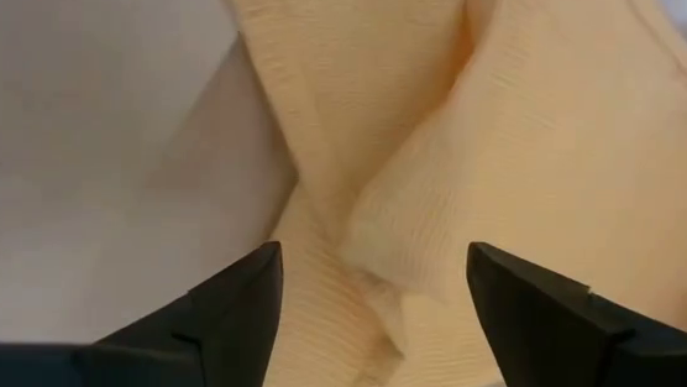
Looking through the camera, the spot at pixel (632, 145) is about 0.270 metres away.
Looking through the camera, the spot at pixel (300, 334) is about 0.164 metres away.
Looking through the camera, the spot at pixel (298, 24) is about 0.124 metres away.
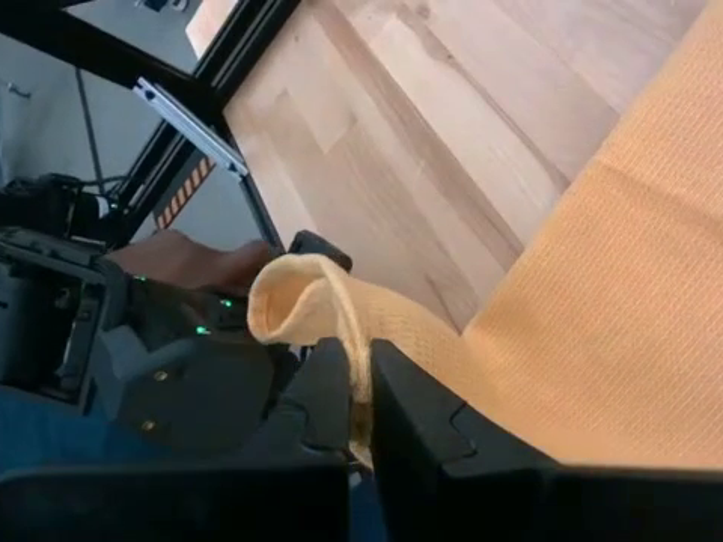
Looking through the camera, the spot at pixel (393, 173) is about 0.417 metres away.
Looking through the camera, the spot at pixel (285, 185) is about 0.500 metres away.
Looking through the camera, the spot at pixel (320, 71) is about 0.491 metres away.
